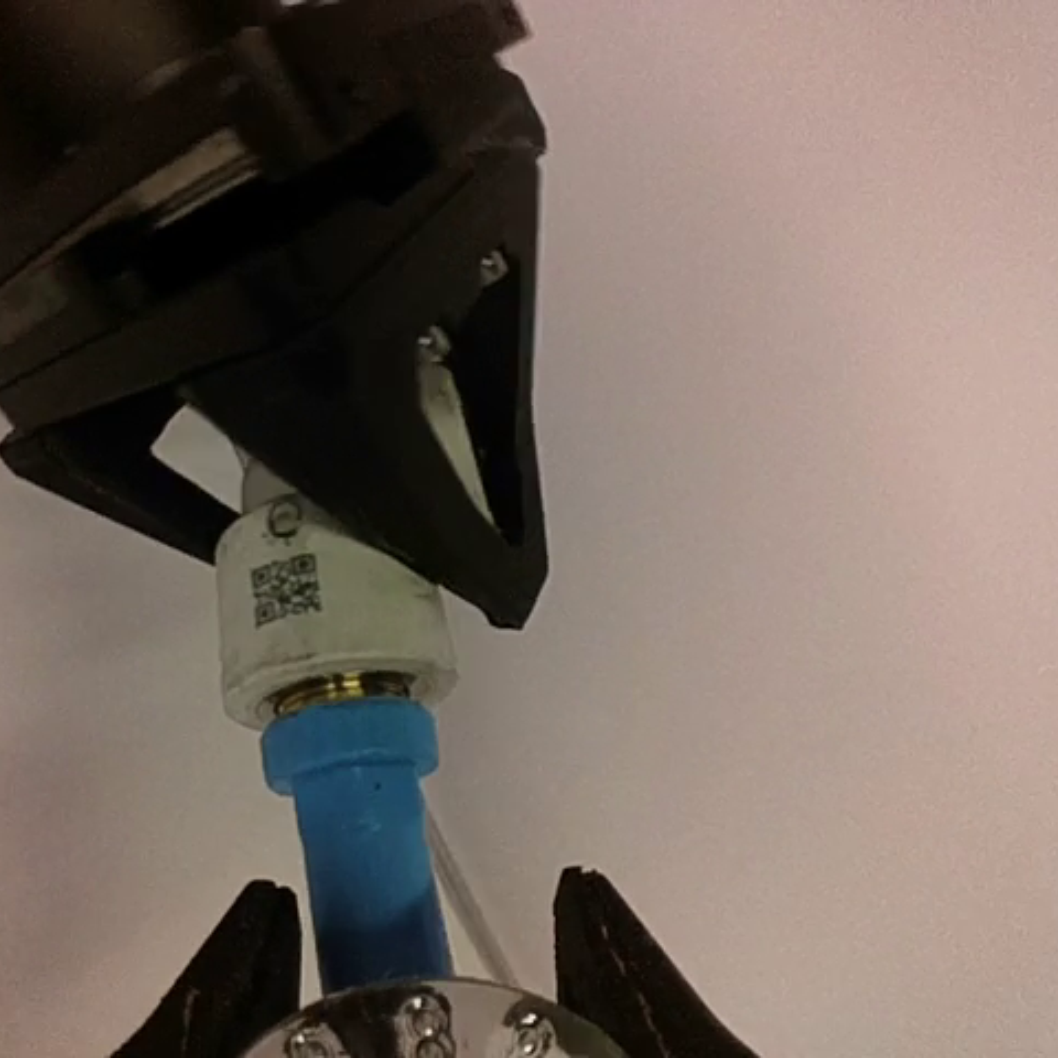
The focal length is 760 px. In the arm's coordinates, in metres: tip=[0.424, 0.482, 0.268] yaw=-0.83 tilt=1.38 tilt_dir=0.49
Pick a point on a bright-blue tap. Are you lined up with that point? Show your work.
Bright-blue tap: pixel (366, 838)
Where the gripper would land, going straight down: (421, 913)
Offset right in the image ≈ -0.009 m
Offset up in the image ≈ 0.010 m
Image right, in the arm's axes = (cos(yaw), sin(yaw)) = (cos(-0.83), sin(-0.83)) = (0.675, -0.738)
Image up, in the arm's axes = (-sin(yaw), cos(yaw)) = (0.738, 0.675)
Move = offset right * image right + offset up * image up = -0.009 * (0.675, -0.738) + 0.010 * (0.738, 0.675) = (0.001, 0.013) m
New position = tip + move = (0.424, 0.482) + (0.001, 0.013) = (0.425, 0.495) m
Distance to move = sqrt(0.001^2 + 0.013^2) = 0.013 m
Lined up (within 0.02 m)? 0.013 < 0.02, so yes
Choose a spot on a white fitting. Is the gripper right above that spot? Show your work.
White fitting: pixel (333, 618)
Where the gripper would land, going straight down: (421, 913)
Offset right in the image ≈ -0.023 m
Offset up in the image ≈ 0.037 m
Image right, in the arm's axes = (cos(yaw), sin(yaw)) = (cos(-0.83), sin(-0.83)) = (0.675, -0.738)
Image up, in the arm's axes = (-sin(yaw), cos(yaw)) = (0.738, 0.675)
Move = offset right * image right + offset up * image up = -0.023 * (0.675, -0.738) + 0.037 * (0.738, 0.675) = (0.012, 0.042) m
New position = tip + move = (0.424, 0.482) + (0.012, 0.042) = (0.436, 0.524) m
Distance to move = sqrt(0.012^2 + 0.042^2) = 0.044 m
Lined up (within 0.02 m)? 0.044 >= 0.02, so no
